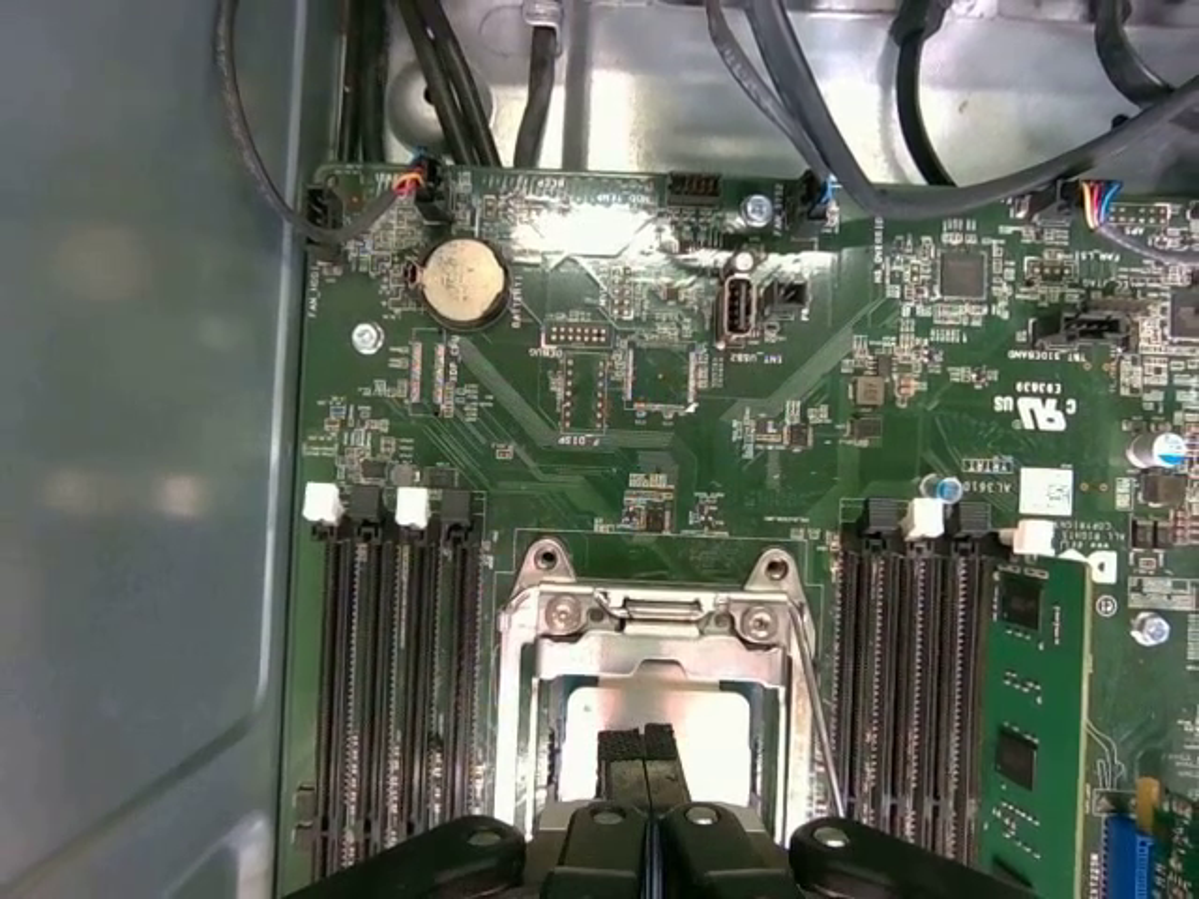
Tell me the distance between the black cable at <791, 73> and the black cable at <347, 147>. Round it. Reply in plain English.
Just about 12 cm.
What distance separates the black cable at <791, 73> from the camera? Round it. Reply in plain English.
That's 13 cm.
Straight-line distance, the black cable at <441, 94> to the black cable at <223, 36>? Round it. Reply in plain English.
Roughly 6 cm in a straight line.
